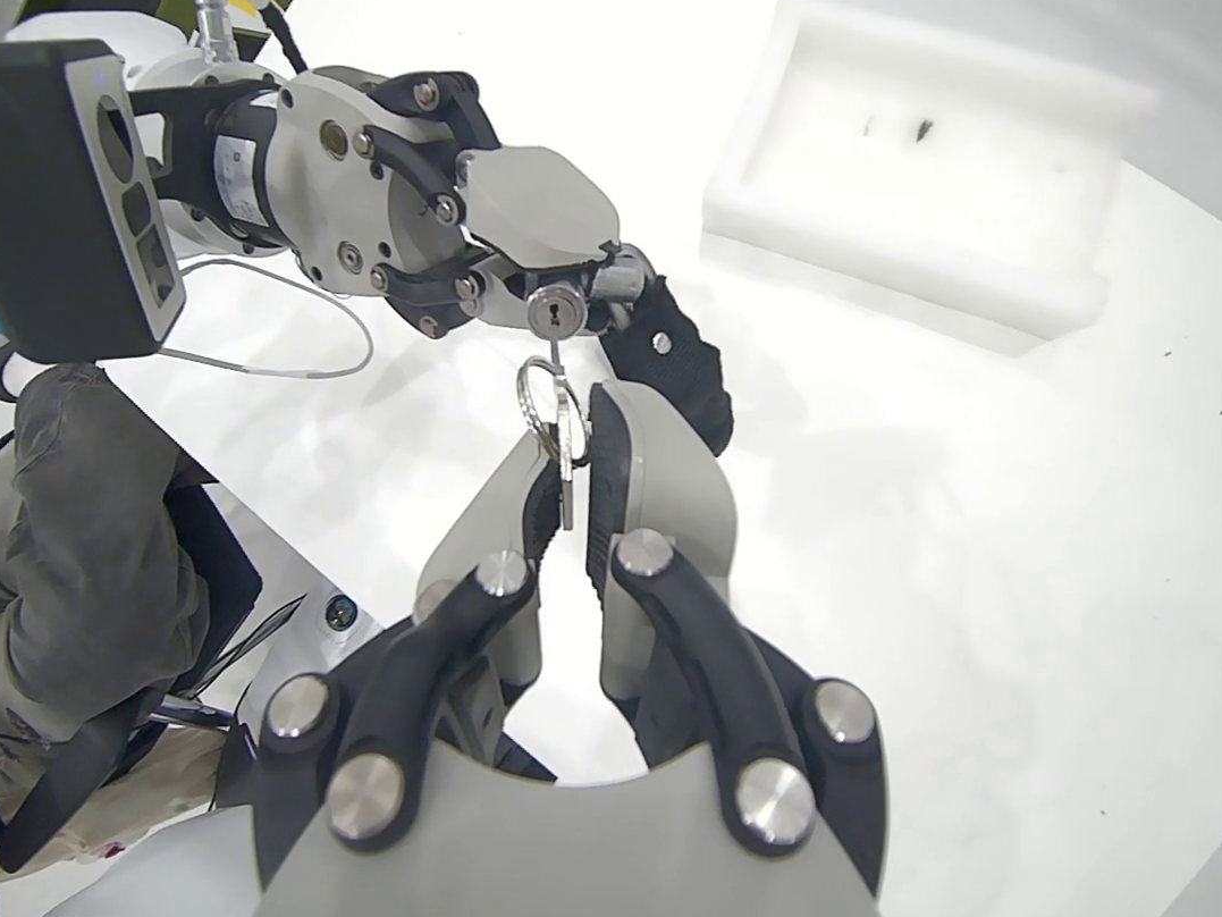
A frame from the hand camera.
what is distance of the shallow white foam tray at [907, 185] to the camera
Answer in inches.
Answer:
Close to 14.4 in.
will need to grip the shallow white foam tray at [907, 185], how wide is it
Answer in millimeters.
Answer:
That'd be about 167 mm.
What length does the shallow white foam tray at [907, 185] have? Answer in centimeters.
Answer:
My estimate is 25.6 cm.
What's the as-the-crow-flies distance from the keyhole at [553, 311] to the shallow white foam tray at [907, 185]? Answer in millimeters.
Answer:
Roughly 323 mm in a straight line.
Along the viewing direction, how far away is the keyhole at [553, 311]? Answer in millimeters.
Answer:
I'd estimate 181 mm.
